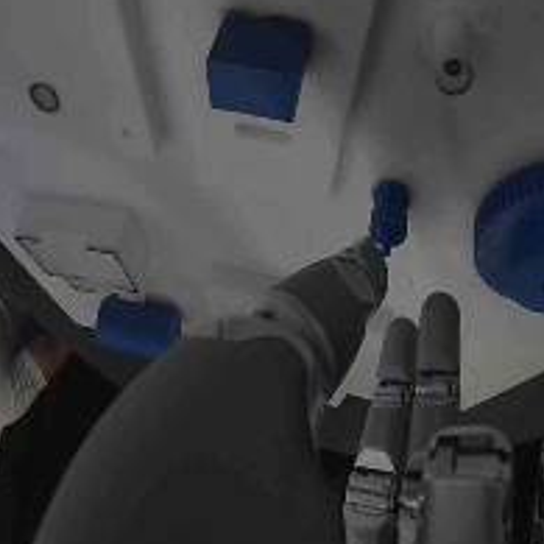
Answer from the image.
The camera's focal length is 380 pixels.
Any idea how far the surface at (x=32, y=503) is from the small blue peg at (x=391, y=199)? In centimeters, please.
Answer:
approx. 155.6 centimeters
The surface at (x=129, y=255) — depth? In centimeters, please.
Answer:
approx. 19.0 centimeters
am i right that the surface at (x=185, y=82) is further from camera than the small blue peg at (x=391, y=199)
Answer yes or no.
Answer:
no
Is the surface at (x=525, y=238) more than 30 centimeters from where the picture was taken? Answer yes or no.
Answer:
no
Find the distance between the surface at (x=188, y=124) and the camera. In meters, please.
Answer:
approx. 0.135 meters
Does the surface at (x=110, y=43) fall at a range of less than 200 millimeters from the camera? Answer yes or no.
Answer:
yes
